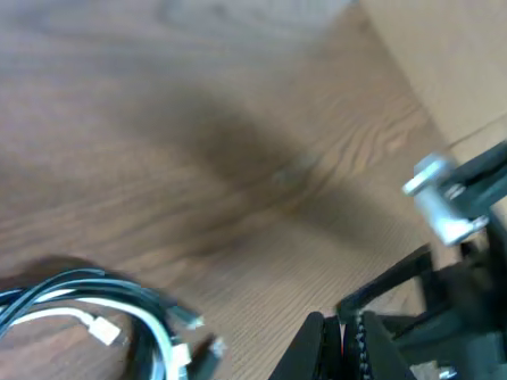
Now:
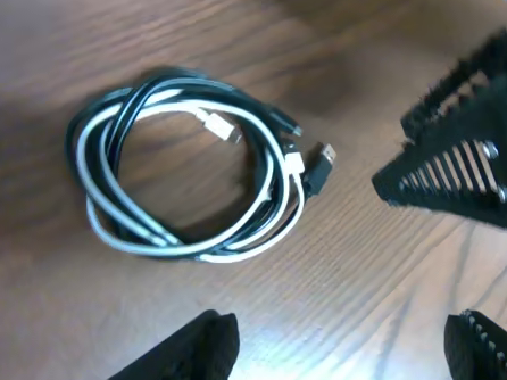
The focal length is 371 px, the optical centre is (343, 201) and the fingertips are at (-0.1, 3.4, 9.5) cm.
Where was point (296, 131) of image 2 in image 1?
[192, 325]
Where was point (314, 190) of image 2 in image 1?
out of view
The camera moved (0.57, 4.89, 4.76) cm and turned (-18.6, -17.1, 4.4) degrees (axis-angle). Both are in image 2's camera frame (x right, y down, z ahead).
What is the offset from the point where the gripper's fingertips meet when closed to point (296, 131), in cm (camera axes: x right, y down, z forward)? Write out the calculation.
Same point in image 1: (192, 325)
Lens distortion: small
Corrected for the turn = (192, 325) rotated by (18.6, 17.1, -4.4) degrees = (320, 202)
Disparity in y = 202 - 131 = 71 px
Pixels from centre = 202 - 201 = 1 px
Depth = (focal length * move down - pixels from centre * move ahead) / disparity = (371 * 4.89 - 1 * 4.76) / 71 = (1814.19 - 4.76) / 71 = 1809.43 / 71 = 25.5 cm
Right of the camera = (x - centre x) * depth / focal length = (296 - 343) * 25.5 / 371 = -3.2 cm
Down from the camera = (y - centre y) * depth / focal length = (131 - 201) * 25.5 / 371 = -4.8 cm
Offset = (right, down, depth) - fingertips = (-3.2, -4.8, 25.5) - (-0.1, 3.4, 9.5) = (-3.1, -8.2, 16.0) cm
Between the fingers? no
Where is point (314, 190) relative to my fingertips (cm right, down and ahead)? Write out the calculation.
Same point in image 1: out of view, so can't triangulate
Estimated depth ≈ 26.4 cm
Right of the camera = (x - centre x) * depth / focal length = (314 - 343) * 26.4 / 371 = -2.1 cm
Down from the camera = (y - centre y) * depth / focal length = (190 - 201) * 26.4 / 371 = -0.8 cm
Offset = (right, down, depth) - fingertips = (-2.1, -0.8, 26.4) - (-0.1, 3.4, 9.5) = (-2.0, -4.2, 16.9) cm
Between the fingers? no
